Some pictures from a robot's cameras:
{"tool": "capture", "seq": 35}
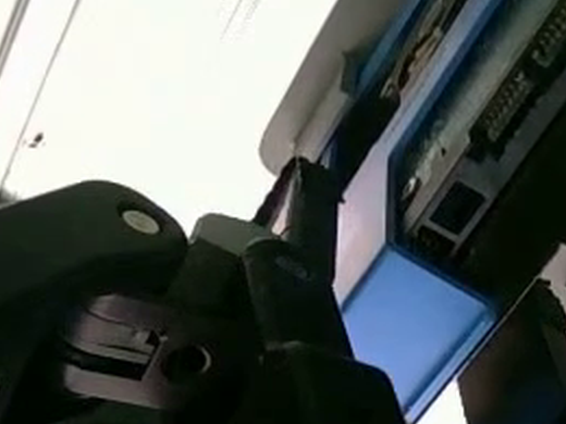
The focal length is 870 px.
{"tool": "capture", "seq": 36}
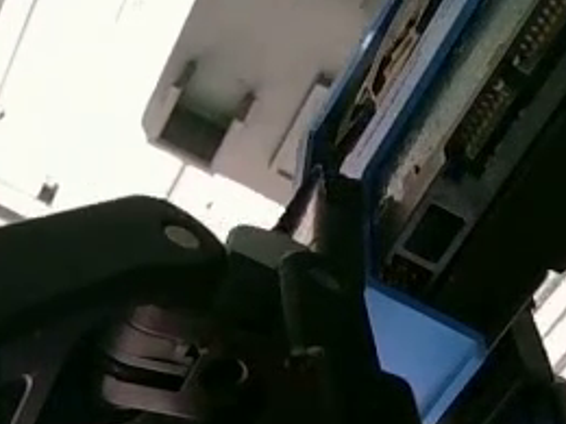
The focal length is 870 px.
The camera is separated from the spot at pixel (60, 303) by 0.090 metres.
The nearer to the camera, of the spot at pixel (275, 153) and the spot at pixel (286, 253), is the spot at pixel (286, 253).
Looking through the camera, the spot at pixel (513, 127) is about 0.118 metres away.
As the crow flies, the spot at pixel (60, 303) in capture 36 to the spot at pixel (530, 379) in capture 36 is 0.069 metres.
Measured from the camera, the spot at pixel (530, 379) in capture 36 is 0.123 metres away.
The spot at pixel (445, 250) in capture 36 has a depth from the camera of 0.124 metres.
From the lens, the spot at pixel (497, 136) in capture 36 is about 0.120 metres away.
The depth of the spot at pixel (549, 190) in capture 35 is 0.130 metres.
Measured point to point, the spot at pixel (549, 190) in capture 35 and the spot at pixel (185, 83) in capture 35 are 0.183 metres apart.
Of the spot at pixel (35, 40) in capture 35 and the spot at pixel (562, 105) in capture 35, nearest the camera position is the spot at pixel (562, 105) in capture 35.
